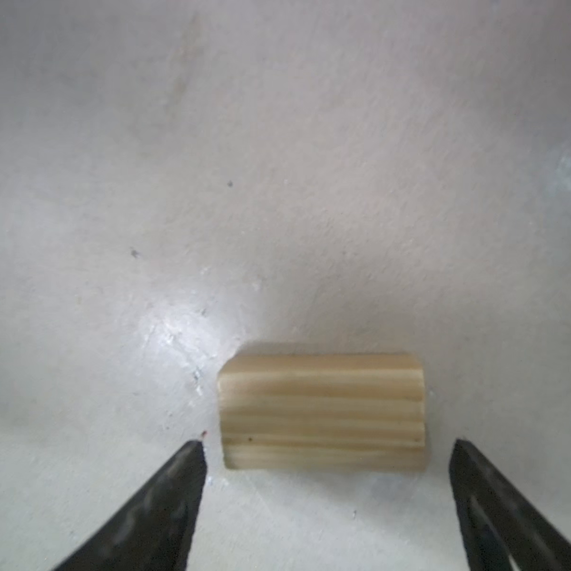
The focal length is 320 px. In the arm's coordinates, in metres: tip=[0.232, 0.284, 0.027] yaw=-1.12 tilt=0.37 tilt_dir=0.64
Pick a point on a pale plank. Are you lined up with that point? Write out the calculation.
Pale plank: at (323, 410)
Going straight down, the gripper lands at: (324, 462)
Error right in the image ≈ -0.001 m
Error up in the image ≈ 0.015 m
Image right, in the arm's axes = (cos(yaw), sin(yaw)) = (cos(-1.12), sin(-1.12)) = (0.436, -0.900)
Image up, in the arm's axes = (-sin(yaw), cos(yaw)) = (0.900, 0.436)
Move = error right × image right + error up × image up = -0.001 × (0.436, -0.900) + 0.015 × (0.900, 0.436) = (0.013, 0.007) m
New position = tip + move = (0.232, 0.284) + (0.013, 0.007) = (0.245, 0.291) m
Distance to move = √(0.013² + 0.007²) = 0.015 m
Lined up (within 0.02 m)? 0.015 < 0.02, so yes
